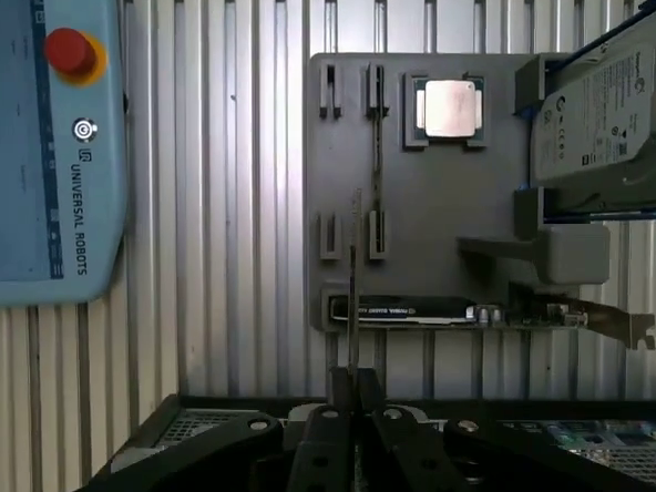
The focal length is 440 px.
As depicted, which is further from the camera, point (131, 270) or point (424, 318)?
point (131, 270)

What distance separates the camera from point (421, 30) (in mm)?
347

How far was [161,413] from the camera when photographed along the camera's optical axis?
0.31 m

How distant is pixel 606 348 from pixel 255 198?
1.022ft

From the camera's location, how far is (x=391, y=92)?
338 millimetres

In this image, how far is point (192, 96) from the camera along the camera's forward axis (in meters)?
0.34

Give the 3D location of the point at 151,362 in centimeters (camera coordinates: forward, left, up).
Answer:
(34.5, 14.2, -9.4)

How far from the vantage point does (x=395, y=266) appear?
0.34m

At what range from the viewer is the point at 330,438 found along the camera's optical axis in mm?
95

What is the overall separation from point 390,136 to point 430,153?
0.111 ft

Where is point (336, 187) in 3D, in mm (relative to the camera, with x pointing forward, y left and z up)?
(340, -6, 45)

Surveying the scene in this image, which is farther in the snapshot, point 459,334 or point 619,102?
point 459,334

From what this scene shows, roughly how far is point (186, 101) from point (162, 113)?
2.2 cm

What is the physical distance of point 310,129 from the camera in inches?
13.35

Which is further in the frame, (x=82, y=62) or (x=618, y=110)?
(x=82, y=62)

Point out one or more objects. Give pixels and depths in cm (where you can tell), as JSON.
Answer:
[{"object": "grey holder tray", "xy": [429, 218], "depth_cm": 34.3}, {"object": "ram", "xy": [351, 304]}]

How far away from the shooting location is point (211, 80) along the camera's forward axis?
343 millimetres

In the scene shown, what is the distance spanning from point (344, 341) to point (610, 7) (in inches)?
13.55
